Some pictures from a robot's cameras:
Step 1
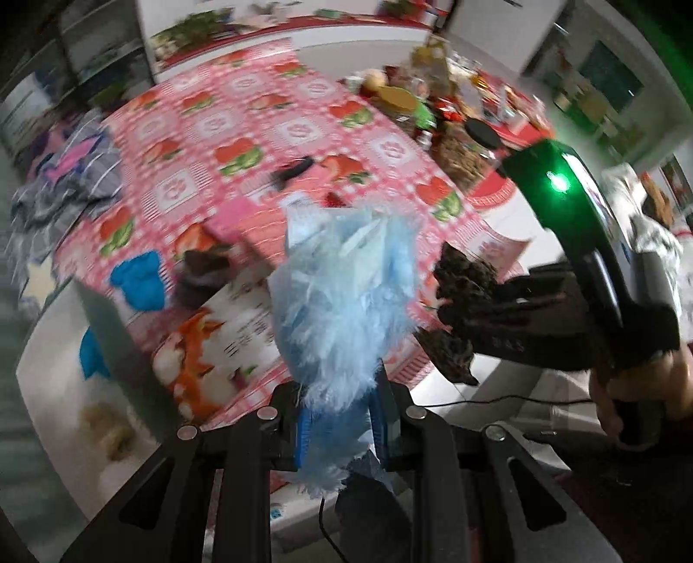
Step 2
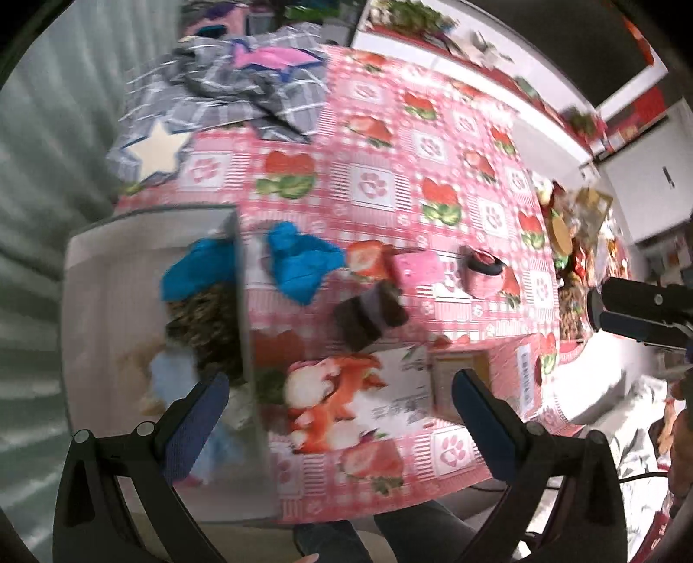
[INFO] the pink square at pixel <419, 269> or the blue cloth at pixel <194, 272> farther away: the pink square
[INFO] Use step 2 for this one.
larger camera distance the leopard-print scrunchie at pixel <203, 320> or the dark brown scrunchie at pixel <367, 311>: the dark brown scrunchie
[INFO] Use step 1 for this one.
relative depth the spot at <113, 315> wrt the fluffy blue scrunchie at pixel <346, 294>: 181 millimetres
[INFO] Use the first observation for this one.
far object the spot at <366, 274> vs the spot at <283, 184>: the spot at <283, 184>
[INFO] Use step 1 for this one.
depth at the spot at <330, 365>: 90 millimetres
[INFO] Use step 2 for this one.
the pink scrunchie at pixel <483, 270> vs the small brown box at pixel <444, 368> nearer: the small brown box
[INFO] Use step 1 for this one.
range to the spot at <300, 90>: 459 millimetres
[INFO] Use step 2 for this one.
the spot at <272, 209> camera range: 322 millimetres
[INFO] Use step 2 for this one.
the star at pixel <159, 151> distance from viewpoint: 277 millimetres
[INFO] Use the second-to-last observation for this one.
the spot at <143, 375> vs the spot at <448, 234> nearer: the spot at <143, 375>
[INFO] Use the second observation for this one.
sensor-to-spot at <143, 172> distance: 278 millimetres
